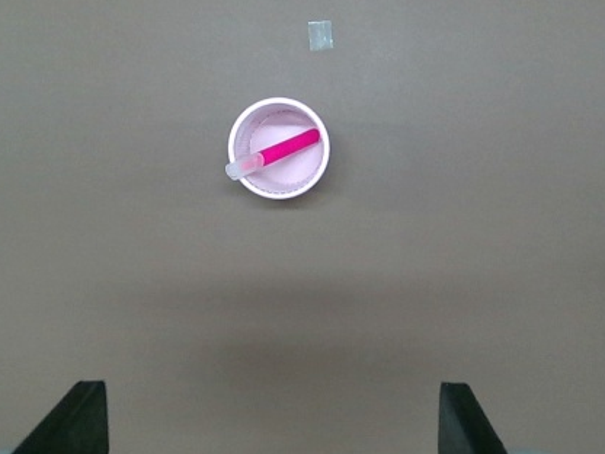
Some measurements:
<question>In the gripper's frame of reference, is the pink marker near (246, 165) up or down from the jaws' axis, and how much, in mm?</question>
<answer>up: 48 mm</answer>
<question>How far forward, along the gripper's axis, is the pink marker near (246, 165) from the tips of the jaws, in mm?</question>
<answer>344 mm</answer>
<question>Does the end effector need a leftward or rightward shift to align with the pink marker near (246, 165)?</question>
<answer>left</answer>
